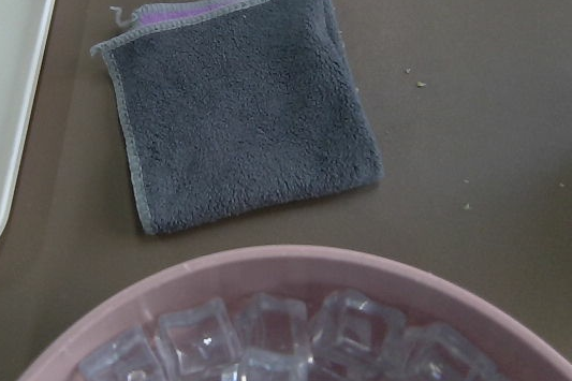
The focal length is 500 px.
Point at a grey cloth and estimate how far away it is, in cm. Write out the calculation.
Location: (242, 117)
Endpoints: (125, 138), (351, 75)
Apparent size = √((351 - 125)² + (138 - 75)²) = 235 px
Actual size ≈ 12.3 cm
Depth = focal length · actual size / apparent size = 500 · 12.3 / 235 = 26.2 cm
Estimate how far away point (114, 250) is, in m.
0.251
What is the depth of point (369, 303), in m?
0.171
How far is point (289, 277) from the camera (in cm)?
17.2
